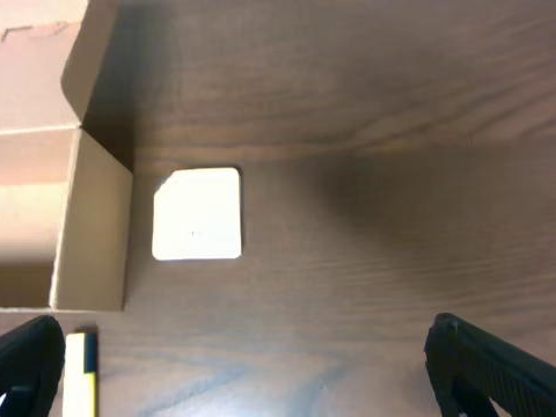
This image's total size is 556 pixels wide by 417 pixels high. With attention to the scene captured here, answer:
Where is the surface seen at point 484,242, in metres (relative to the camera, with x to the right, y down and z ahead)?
(0.170, 0.028, 0.328)

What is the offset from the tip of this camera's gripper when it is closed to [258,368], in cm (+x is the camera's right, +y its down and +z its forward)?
(-0.6, 9.7, 21.4)

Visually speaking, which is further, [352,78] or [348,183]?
[352,78]

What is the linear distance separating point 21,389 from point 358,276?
27.7cm

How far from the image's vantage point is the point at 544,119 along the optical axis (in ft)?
1.162

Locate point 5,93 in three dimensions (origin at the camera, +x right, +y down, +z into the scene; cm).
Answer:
(-22.5, -9.6, 28.8)

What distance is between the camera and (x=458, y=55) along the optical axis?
37.7 centimetres

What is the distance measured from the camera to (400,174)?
348 mm

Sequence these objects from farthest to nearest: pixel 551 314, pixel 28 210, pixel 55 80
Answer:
pixel 28 210
pixel 551 314
pixel 55 80

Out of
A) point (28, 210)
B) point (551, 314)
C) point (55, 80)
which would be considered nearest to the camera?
point (55, 80)

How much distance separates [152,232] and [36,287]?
0.122 meters

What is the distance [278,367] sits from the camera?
0.308 meters

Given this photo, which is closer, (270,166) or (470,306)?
(470,306)

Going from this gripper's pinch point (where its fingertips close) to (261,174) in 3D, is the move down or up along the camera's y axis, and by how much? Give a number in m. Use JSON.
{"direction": "up", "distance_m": 0.067}

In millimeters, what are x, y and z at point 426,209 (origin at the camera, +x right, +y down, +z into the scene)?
(128, 0, 338)

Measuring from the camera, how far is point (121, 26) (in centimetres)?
41.2

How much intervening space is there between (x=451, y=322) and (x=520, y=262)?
278mm

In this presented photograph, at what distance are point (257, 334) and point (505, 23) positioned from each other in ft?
1.233

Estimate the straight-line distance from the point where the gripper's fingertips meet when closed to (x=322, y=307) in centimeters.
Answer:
23.5

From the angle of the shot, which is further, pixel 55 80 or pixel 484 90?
pixel 484 90

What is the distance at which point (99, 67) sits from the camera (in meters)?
0.286

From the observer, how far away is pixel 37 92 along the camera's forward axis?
0.283 m

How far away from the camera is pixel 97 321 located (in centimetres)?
32.5

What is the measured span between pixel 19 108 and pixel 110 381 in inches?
9.44

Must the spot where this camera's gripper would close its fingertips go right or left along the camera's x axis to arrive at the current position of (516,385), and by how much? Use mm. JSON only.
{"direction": "right", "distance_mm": 51}

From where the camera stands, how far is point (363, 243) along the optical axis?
33.3cm

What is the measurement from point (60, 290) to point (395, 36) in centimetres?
37.7
